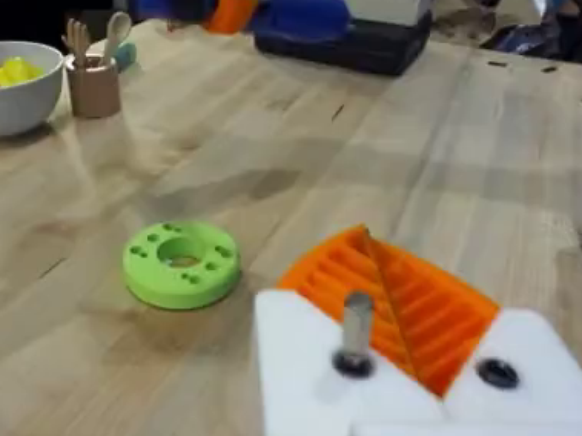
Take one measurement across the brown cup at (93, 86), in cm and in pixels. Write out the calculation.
True span ≈ 7.1 cm
Endpoints: (90, 55), (98, 118)
Span in pixels = √((98 − 90)² + (118 − 55)²) = 64 px
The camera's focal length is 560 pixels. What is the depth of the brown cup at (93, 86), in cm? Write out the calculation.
Depth = focal length × true span ÷ span in pixels = 560 × 7.1 ÷ 64 = 62.1 cm
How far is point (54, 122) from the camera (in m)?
0.653
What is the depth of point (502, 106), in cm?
70.7
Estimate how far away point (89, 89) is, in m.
0.642
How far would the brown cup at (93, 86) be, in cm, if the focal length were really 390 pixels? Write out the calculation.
Depth = focal length × true span ÷ span in pixels = 390 × 7.1 ÷ 64 = 43.3 cm
